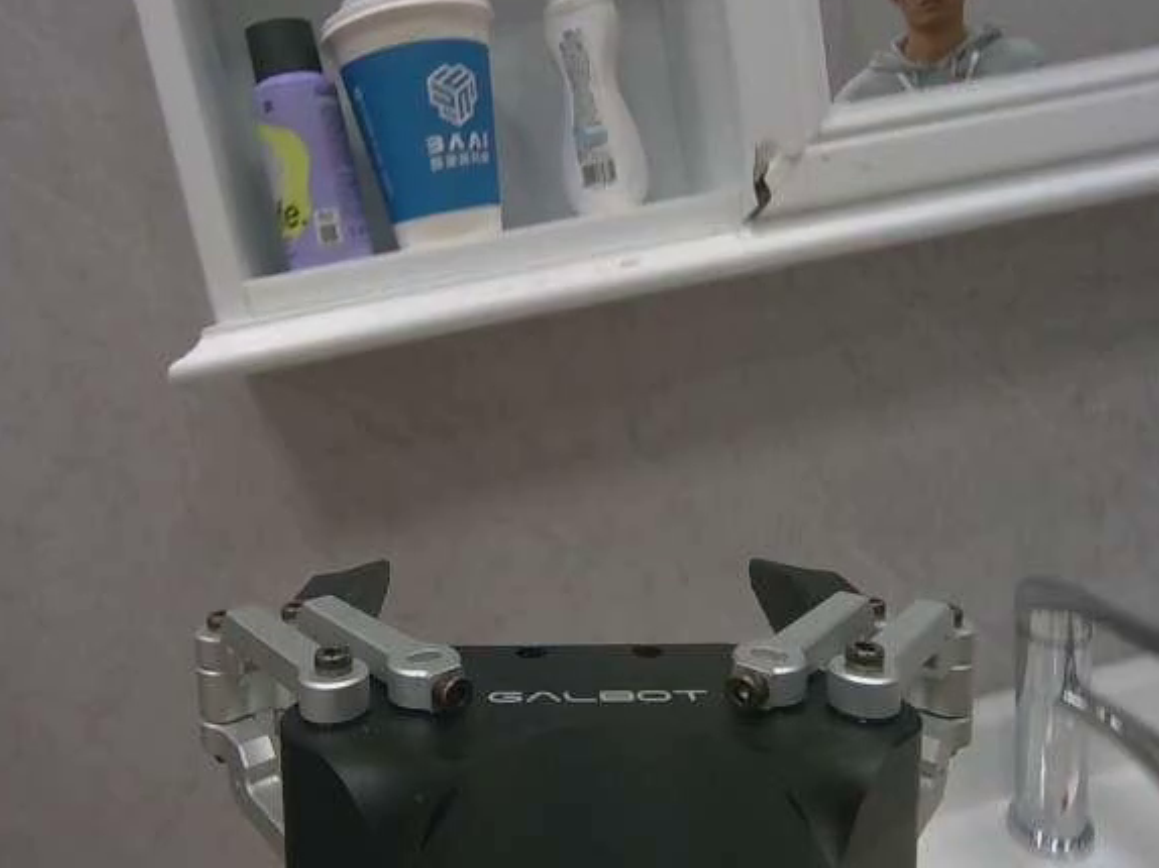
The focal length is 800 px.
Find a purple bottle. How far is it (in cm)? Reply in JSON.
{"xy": [295, 172], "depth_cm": 39.5}
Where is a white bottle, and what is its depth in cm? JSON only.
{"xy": [588, 79], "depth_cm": 42.9}
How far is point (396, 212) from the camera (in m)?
0.410
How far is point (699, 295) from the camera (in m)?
0.527
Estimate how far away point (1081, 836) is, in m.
0.544
